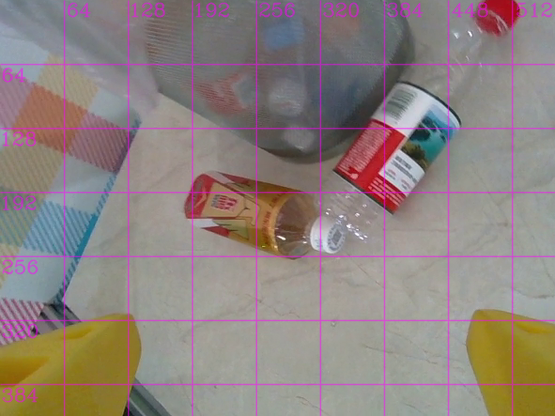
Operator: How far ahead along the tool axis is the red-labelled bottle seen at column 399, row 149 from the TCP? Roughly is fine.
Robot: approx. 199 mm
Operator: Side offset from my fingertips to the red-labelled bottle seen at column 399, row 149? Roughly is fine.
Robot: right: 76 mm
